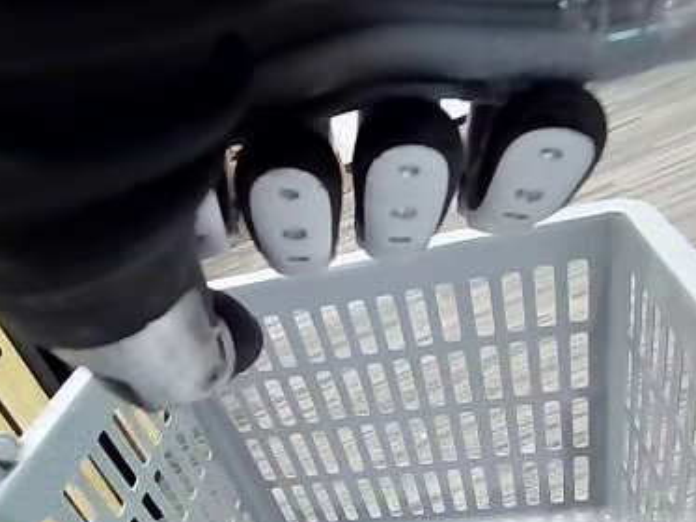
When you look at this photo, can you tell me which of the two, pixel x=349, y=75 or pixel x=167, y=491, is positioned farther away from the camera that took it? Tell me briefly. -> Pixel x=167, y=491 lies farther out.
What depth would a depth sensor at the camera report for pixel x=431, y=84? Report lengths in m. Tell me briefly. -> 0.101 m or so.
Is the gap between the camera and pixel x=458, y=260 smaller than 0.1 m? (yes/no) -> No
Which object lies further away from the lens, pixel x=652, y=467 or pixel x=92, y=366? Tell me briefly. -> Pixel x=652, y=467 is the more distant one.
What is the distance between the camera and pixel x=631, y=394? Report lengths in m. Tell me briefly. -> The camera is 0.268 m from pixel x=631, y=394.
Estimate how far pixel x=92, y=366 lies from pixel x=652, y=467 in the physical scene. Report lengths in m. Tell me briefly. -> About 0.240 m.
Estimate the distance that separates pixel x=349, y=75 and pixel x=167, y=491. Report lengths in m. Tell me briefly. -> ~0.257 m
